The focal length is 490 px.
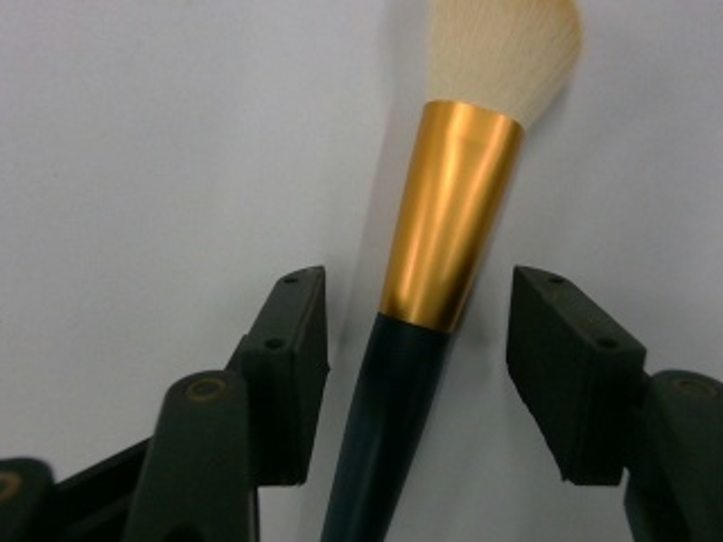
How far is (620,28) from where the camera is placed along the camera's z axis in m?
0.119

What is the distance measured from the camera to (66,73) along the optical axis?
0.127 metres

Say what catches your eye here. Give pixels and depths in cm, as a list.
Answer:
- gold ferrule (450, 215): 10.7 cm

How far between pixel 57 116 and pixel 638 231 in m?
0.151

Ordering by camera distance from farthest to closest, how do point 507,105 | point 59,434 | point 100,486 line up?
point 59,434 → point 507,105 → point 100,486

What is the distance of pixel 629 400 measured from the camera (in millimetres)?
69

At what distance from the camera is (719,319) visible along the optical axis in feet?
0.401

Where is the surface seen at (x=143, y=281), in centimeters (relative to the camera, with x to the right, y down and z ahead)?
(-5.6, 0.3, 12.9)

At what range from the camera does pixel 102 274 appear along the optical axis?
12.9 centimetres

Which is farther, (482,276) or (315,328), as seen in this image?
(482,276)

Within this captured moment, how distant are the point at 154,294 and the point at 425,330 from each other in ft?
0.233

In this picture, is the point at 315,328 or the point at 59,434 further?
the point at 59,434

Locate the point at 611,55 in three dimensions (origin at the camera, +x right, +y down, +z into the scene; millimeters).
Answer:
(62, -54, 120)

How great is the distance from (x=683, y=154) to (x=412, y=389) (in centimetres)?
9.0

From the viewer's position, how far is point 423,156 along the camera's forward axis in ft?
0.358

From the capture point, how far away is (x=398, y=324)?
111 millimetres

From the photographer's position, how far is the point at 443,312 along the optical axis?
0.110 metres

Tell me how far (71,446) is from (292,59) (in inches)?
4.59
